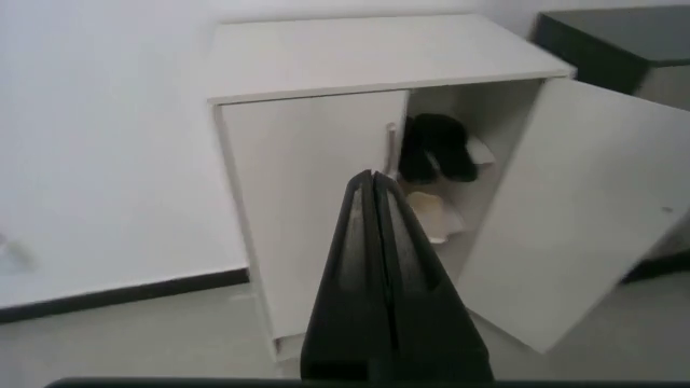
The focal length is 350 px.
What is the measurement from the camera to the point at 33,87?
0.65 m

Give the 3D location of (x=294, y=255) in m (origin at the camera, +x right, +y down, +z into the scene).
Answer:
(-0.094, 0.108, 0.676)

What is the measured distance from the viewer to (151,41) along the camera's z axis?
648 millimetres

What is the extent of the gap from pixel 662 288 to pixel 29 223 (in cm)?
201.4

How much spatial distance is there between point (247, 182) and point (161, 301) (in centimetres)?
83.2

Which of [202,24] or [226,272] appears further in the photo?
[226,272]

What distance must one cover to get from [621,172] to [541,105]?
0.17 metres

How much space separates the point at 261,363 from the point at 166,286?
0.39 metres

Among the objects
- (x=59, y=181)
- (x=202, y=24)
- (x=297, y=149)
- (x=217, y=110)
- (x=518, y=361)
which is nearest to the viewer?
(x=217, y=110)

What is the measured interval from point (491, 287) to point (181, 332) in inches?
35.40

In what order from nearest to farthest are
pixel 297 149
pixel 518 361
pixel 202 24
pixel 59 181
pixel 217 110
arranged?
pixel 217 110
pixel 297 149
pixel 202 24
pixel 59 181
pixel 518 361

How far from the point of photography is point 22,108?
2.212ft

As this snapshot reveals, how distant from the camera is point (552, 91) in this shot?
562 millimetres

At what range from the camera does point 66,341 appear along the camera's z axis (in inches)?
40.71

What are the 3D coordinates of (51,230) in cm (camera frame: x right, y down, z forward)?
(-73.2, 7.7, 87.6)

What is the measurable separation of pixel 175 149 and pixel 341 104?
50.1 centimetres

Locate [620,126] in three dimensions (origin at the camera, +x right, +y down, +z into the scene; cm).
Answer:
(42.4, -11.1, 53.6)

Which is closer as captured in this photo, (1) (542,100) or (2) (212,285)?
(1) (542,100)

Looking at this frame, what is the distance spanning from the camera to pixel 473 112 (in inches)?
31.98

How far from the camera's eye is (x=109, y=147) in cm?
76.5

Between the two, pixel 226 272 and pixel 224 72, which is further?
pixel 226 272

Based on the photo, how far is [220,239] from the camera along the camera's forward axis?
103.7 cm

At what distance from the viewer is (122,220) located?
908mm
